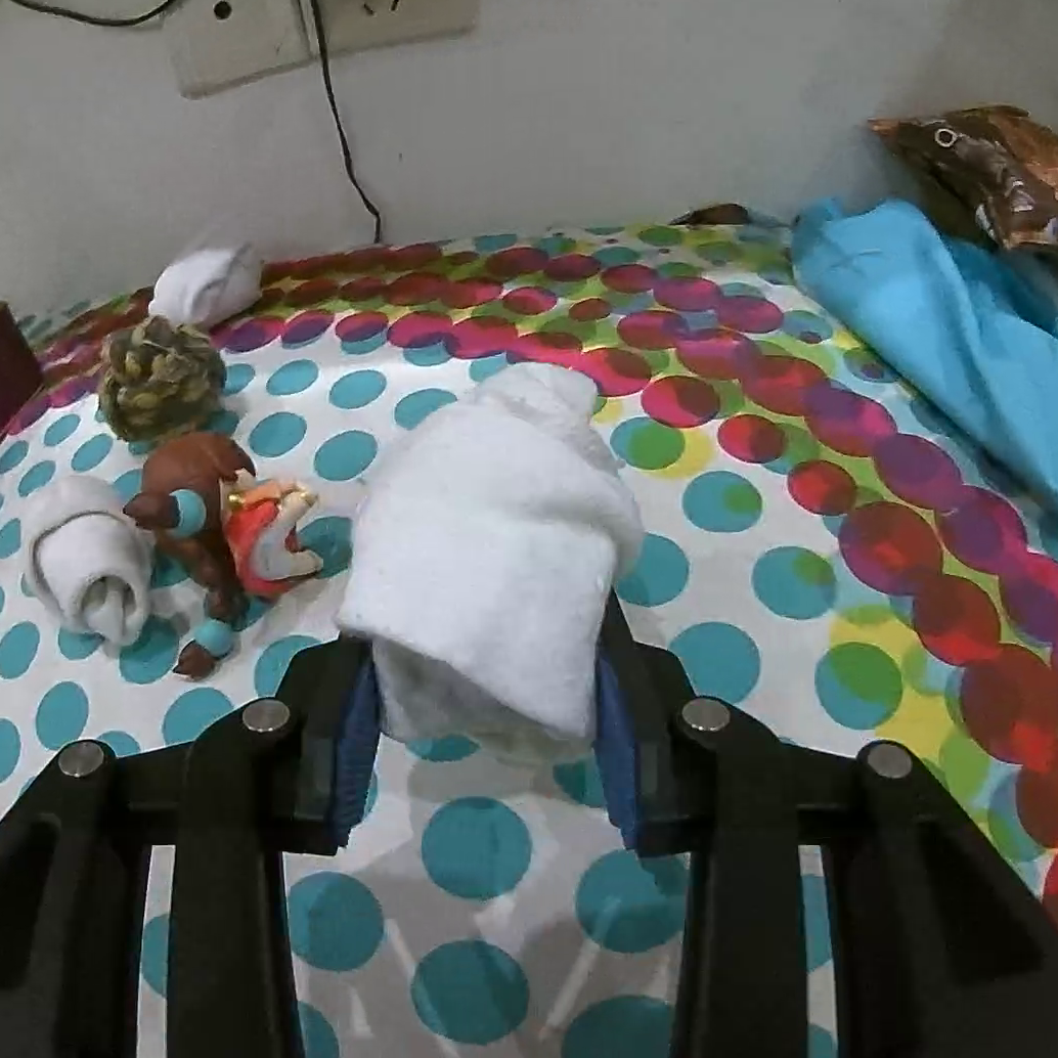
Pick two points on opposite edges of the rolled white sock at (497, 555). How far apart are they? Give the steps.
True size ≈ 4.9 cm
Edge pixels: (352, 530), (619, 577)
Apparent size = sqrt((619 - 352)^2 + (577 - 530)^2) = 271 px
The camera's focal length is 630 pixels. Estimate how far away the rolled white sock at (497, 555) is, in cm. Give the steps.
Depth = focal length * true size / apparent size = 630 * 4.9 / 271 = 11.4 cm
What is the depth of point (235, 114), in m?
0.307
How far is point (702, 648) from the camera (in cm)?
14.6
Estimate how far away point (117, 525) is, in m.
0.174
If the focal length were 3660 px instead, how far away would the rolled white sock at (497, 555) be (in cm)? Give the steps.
Depth = focal length * true size / apparent size = 3660 * 4.9 / 271 = 66.2 cm
